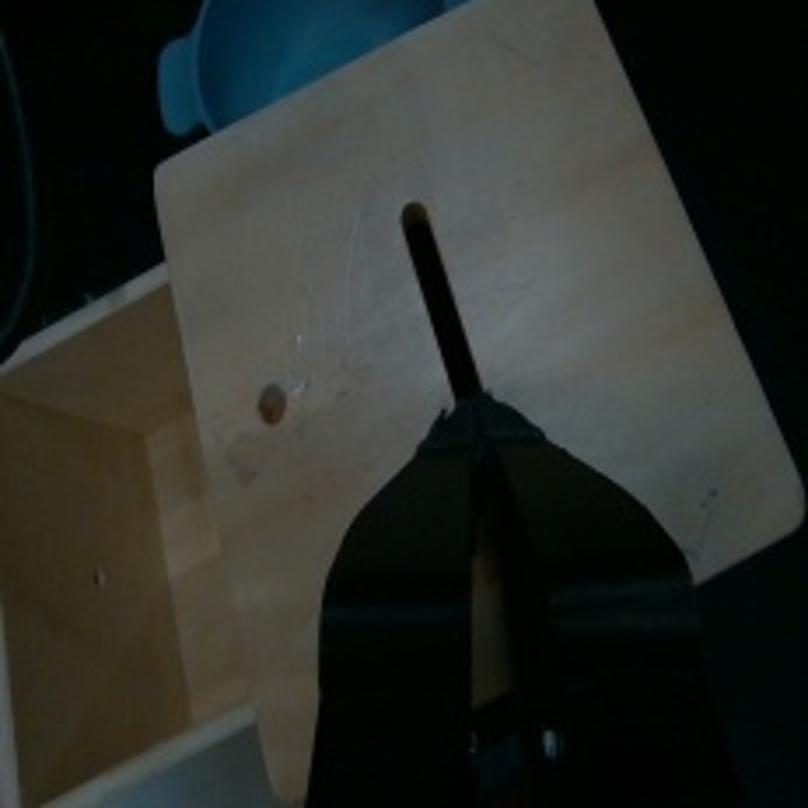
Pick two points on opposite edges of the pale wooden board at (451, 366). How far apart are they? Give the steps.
Actual size: about 14.5 cm
Endpoints: (211, 471), (702, 258)
Apparent size = sqrt((702 - 211)^2 + (471 - 258)^2) = 535 px
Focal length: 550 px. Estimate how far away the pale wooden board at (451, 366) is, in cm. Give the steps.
Distance from the camera = focal length * actual size / apparent size = 550 * 14.5 / 535 = 14.9 cm
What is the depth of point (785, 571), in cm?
22.7
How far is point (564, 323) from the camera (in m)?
0.153
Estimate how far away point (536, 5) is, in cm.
17.2
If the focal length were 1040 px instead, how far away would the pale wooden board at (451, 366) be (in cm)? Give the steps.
Distance from the camera = focal length * actual size / apparent size = 1040 * 14.5 / 535 = 28.2 cm
